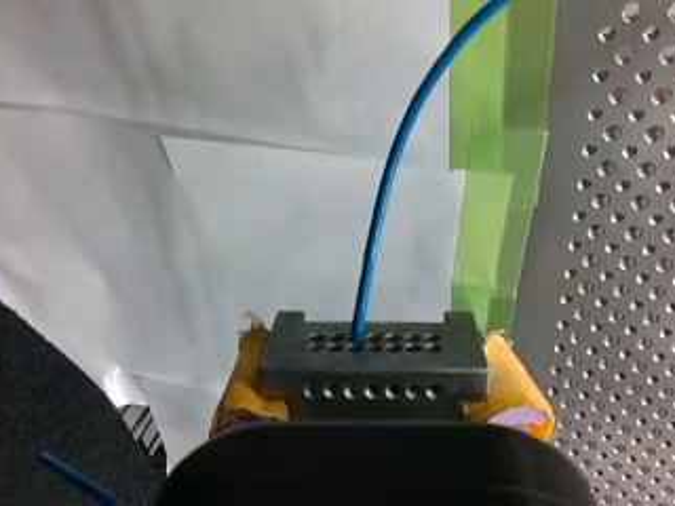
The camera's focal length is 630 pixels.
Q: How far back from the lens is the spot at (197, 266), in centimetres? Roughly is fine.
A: 47 centimetres
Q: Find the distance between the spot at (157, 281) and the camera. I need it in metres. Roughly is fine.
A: 0.49 metres
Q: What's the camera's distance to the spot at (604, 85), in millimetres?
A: 314 millimetres
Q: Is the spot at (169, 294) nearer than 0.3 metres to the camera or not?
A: no
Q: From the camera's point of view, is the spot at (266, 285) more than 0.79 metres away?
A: no
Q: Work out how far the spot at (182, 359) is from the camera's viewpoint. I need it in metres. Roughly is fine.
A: 0.54 metres
